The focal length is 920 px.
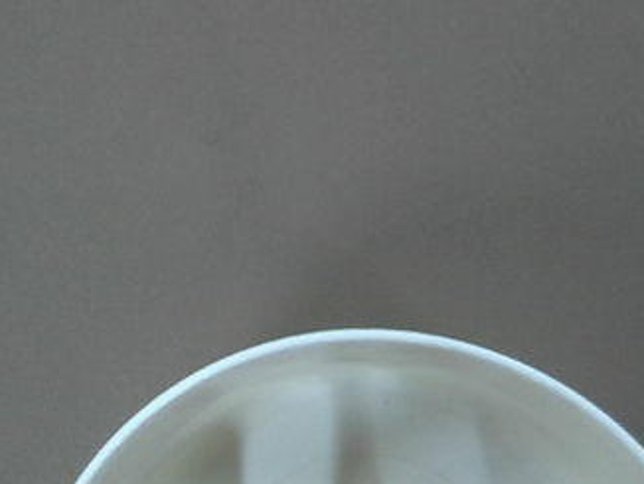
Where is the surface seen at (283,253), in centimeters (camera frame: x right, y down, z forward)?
(-0.8, 0.3, 20.1)

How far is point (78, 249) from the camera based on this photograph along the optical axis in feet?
0.666

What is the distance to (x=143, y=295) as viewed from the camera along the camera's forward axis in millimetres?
202

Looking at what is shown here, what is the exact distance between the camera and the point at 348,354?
7.35 inches

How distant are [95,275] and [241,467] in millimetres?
53

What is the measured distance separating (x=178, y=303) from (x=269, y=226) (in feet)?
0.086

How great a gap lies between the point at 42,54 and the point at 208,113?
4.0cm

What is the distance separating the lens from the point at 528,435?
18.9 cm

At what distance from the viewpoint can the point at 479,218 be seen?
0.199 metres

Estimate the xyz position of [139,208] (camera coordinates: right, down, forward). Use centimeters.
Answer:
(-4.1, -0.7, 20.2)

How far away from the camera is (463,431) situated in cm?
19.1

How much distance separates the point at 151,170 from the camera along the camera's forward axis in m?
0.202

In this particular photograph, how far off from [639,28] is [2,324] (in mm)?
153

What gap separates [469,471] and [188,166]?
3.45 inches

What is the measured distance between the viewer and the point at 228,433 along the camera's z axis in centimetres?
18.9

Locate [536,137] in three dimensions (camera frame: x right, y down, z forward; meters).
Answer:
(0.046, -0.022, 0.198)

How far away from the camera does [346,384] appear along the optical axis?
19.1cm
